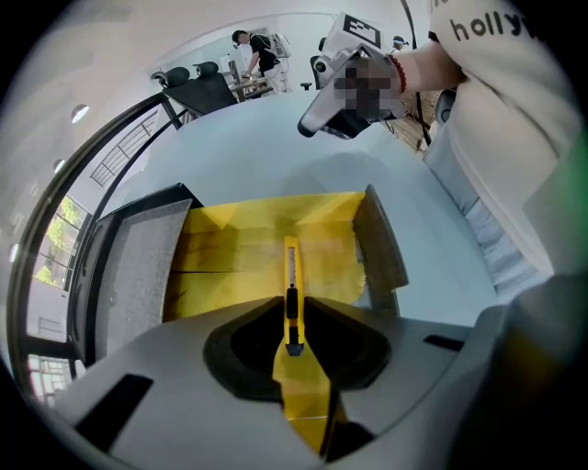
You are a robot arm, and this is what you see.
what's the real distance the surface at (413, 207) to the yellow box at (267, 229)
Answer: 7.7 inches
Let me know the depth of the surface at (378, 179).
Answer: 7.1 inches
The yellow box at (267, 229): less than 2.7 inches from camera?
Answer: Nope
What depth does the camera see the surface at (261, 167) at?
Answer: 8.3 inches
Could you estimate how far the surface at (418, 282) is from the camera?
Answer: 4.4 inches
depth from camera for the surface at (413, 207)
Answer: 6.0 inches
